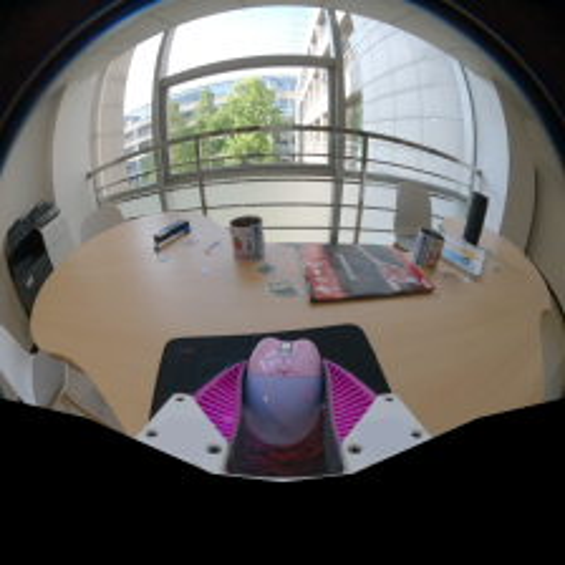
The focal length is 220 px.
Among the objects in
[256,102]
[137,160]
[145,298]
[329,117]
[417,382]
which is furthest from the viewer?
[137,160]

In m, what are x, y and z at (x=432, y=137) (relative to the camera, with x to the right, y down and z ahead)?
(1.489, -1.435, 1.412)

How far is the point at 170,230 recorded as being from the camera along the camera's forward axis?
1.957 feet

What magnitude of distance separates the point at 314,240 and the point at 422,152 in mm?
1361

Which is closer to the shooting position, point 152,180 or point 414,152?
point 414,152

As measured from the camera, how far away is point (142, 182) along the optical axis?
1622mm

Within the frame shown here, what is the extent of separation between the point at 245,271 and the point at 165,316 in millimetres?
192

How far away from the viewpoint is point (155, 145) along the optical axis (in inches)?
54.06

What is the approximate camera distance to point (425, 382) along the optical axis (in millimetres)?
235

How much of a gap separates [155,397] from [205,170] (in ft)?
5.973

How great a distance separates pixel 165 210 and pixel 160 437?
82.65 inches

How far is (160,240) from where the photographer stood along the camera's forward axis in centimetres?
56.8

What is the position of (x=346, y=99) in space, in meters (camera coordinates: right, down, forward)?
(0.495, -1.410, 1.199)

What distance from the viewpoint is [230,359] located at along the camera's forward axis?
0.282m

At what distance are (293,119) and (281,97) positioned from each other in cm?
23.1

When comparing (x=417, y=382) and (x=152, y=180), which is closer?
(x=417, y=382)

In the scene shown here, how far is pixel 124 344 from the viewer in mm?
289

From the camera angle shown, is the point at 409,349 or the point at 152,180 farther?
the point at 152,180

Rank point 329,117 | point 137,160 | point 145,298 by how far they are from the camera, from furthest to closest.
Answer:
point 137,160 > point 329,117 > point 145,298

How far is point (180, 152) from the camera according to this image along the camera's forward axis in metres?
1.509

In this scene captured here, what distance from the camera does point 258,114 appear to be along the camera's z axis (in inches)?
52.20

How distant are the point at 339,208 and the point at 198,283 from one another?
1599 millimetres

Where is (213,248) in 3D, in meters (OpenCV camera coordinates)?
(-0.181, -0.086, 0.550)
